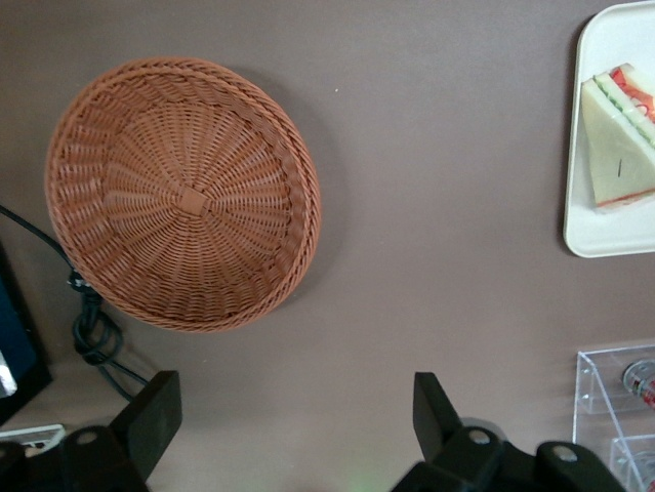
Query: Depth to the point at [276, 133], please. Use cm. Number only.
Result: 40.4
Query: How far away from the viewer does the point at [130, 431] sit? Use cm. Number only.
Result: 11.2
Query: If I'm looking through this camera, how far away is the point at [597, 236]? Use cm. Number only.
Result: 46.7
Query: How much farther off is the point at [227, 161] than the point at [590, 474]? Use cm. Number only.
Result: 34.7
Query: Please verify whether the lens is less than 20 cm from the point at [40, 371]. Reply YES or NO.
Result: NO
